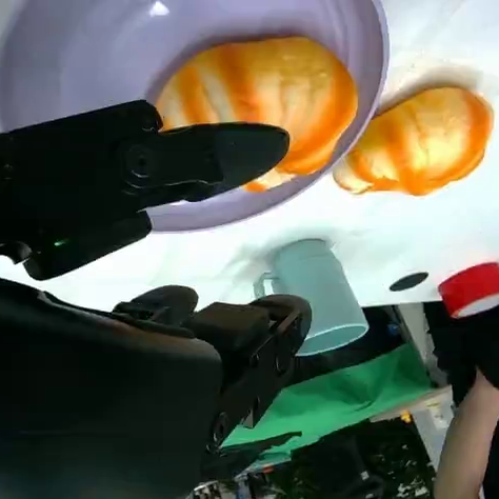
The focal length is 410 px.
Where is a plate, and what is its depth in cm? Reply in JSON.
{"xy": [73, 57], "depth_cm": 18.7}
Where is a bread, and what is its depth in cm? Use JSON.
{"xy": [287, 83], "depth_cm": 18.6}
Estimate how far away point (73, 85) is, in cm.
19.9
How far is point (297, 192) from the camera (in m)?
0.28
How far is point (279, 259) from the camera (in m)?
0.40
